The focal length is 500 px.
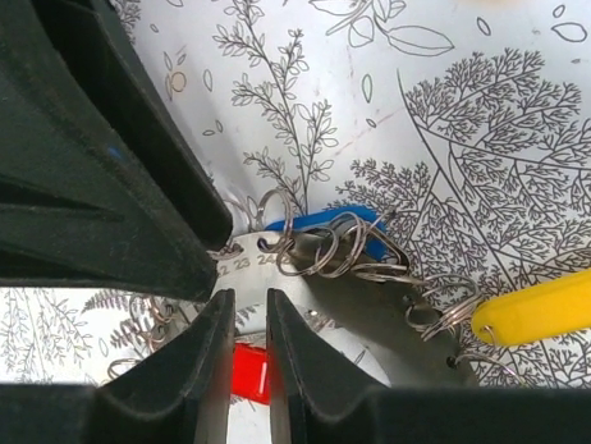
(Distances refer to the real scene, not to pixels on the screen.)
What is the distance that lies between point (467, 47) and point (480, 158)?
0.03 metres

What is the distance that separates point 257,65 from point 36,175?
94 mm

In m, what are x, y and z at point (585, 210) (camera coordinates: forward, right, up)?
(0.147, 0.081, 0.003)

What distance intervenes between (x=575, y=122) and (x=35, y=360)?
10.38 inches

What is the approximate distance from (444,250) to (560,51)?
0.06m

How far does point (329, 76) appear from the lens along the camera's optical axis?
17.2cm

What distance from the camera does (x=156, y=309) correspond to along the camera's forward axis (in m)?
0.21

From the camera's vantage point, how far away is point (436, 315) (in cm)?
16.6

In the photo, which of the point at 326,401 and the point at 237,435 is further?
the point at 237,435

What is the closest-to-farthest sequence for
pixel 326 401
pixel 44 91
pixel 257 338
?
pixel 326 401, pixel 44 91, pixel 257 338

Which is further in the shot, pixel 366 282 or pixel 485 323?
pixel 366 282

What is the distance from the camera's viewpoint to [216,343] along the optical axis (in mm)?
99

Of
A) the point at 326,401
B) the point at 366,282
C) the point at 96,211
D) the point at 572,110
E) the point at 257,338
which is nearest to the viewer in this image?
the point at 326,401

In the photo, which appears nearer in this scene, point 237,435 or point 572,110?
point 572,110

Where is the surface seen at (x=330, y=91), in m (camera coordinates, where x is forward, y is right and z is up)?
(0.172, 0.012, 0.044)

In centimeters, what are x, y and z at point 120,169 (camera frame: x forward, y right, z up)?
(11.5, -4.1, 1.2)

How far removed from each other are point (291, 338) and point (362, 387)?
26 mm

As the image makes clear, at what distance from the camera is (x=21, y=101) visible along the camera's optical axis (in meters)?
0.10

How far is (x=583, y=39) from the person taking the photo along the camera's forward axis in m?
0.14

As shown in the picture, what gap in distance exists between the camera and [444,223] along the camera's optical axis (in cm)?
16.2

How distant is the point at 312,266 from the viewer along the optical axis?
6.90 inches

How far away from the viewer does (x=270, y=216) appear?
18.7 centimetres

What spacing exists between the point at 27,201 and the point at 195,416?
0.08 m
